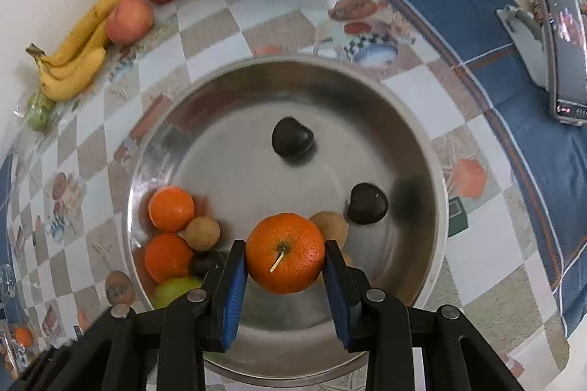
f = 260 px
**Question:** Flicking between left and right images of a stereo camera here, which would appear to jump more: the orange near (287, 235) or the green fruit near (166, 291)?
**Answer:** The orange.

**Question:** If sunlight bounced off a mirror at the green fruit near (166, 291) and landed on the orange near (287, 235), which way in the frame would the reflected light travel, left or right?
**Answer:** Right.

**Question:** In image coordinates where x increases rightward, what sign, positive or negative, does the horizontal displacement from the green fruit near (166, 291) to the orange near (287, 235) have?
**Answer:** Positive.

**Question:** For the orange near (287, 235) and the green fruit near (166, 291) to be equally far from the camera by moving only the orange near (287, 235), should the orange near (287, 235) go toward the camera or away from the camera?
**Answer:** Away from the camera.

